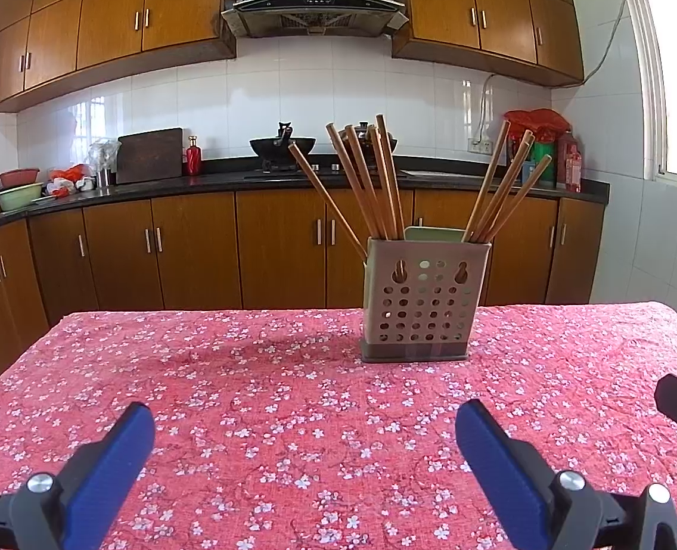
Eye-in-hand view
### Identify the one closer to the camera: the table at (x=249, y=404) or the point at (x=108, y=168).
table at (x=249, y=404)

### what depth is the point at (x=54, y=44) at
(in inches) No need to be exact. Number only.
49

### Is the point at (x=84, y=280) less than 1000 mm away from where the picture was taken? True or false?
False.

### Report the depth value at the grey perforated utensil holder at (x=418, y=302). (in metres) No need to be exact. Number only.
0.39

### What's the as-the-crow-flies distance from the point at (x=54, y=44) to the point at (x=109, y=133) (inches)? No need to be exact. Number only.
28

